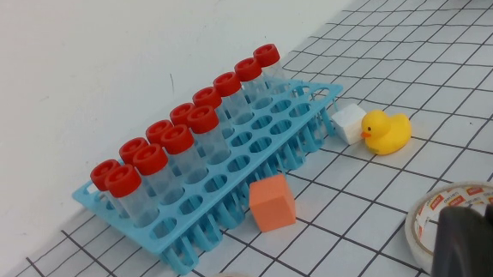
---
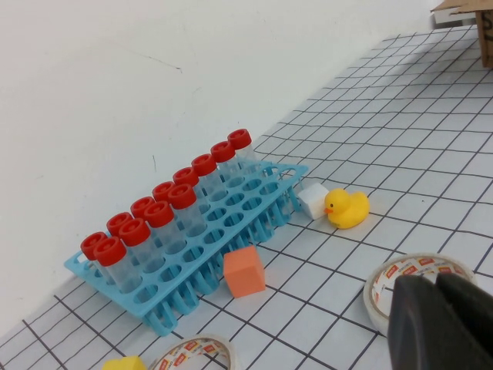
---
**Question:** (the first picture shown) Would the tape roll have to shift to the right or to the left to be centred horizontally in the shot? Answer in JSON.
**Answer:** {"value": "left"}

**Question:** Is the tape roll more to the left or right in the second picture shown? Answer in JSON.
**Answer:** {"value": "right"}

